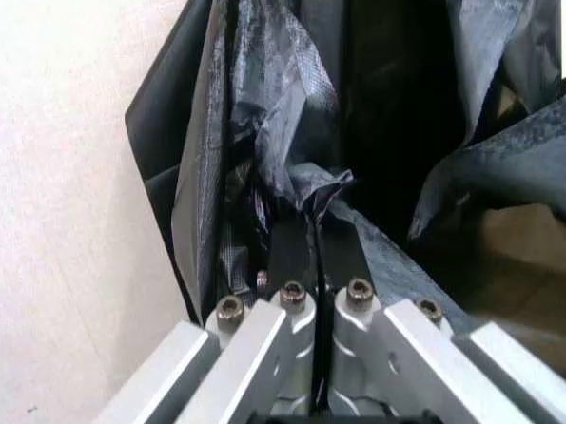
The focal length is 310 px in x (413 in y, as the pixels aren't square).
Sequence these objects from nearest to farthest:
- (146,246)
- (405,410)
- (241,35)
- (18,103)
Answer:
(405,410) → (241,35) → (18,103) → (146,246)

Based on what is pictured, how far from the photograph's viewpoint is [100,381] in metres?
0.25

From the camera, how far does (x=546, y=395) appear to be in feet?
0.21

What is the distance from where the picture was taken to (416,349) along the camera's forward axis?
0.229ft

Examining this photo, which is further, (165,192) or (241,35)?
(165,192)

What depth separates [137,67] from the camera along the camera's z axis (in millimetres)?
190

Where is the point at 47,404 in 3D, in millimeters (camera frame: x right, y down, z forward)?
(-188, 115, 239)

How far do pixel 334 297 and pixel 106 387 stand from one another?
0.24 meters

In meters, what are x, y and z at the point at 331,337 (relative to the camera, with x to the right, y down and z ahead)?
(0.016, 0.030, 0.099)

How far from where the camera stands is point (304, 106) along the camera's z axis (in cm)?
12.0

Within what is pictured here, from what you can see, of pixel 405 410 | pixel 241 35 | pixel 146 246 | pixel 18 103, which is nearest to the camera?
pixel 405 410

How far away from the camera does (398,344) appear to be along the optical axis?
0.07 metres

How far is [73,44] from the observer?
6.91 inches

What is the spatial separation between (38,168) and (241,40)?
15.4cm

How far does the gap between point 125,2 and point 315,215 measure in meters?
0.15

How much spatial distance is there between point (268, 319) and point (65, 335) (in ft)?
0.73

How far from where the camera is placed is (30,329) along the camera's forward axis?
0.22m

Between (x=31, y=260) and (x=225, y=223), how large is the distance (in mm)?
164

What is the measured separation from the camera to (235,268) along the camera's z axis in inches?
5.12

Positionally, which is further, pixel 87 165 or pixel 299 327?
pixel 87 165

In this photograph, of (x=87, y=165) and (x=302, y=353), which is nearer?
(x=302, y=353)

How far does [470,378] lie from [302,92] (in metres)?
0.09

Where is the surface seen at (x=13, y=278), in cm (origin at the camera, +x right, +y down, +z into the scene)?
(-18.3, 3.4, 20.3)
